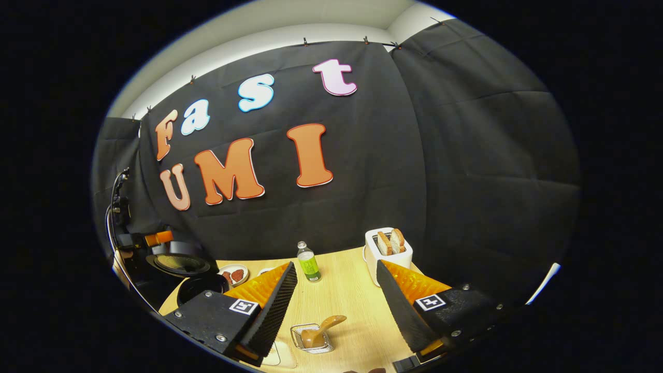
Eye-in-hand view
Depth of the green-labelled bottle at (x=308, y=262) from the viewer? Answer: 54.7 cm
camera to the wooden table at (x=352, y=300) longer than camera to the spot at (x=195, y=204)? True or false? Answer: false
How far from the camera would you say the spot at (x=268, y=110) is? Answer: 64.2 cm
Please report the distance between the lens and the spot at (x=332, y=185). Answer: 76.1 cm
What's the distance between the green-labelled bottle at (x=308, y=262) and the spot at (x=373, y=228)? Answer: 42.0 cm
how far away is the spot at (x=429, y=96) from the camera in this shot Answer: 57.8 cm
